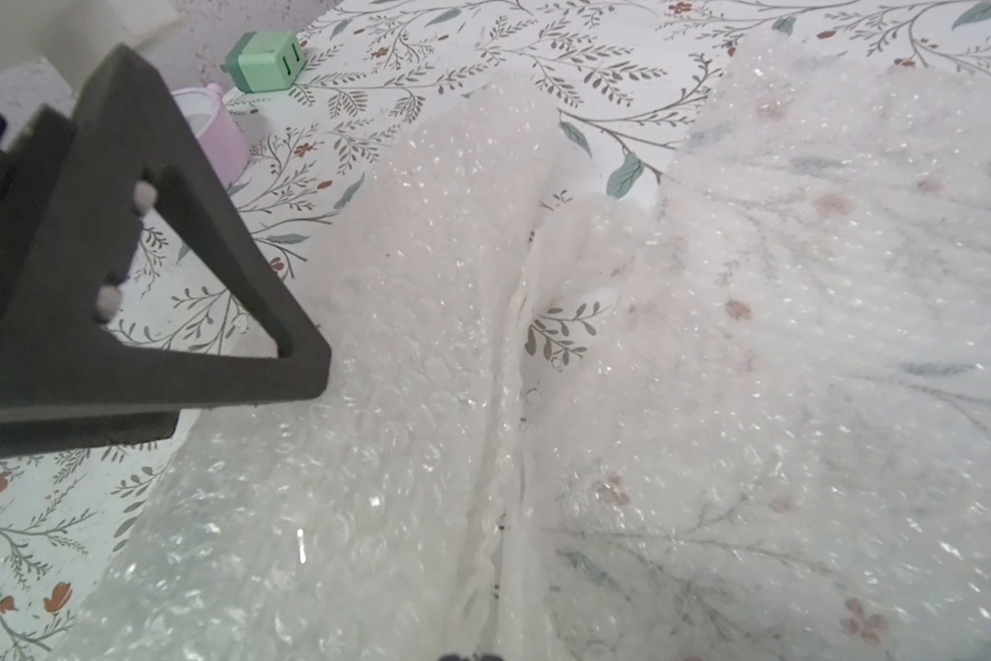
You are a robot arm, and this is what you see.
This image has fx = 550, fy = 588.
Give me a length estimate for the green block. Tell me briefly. 0.060 m end to end.
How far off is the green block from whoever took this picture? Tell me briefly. Its depth is about 0.415 m.
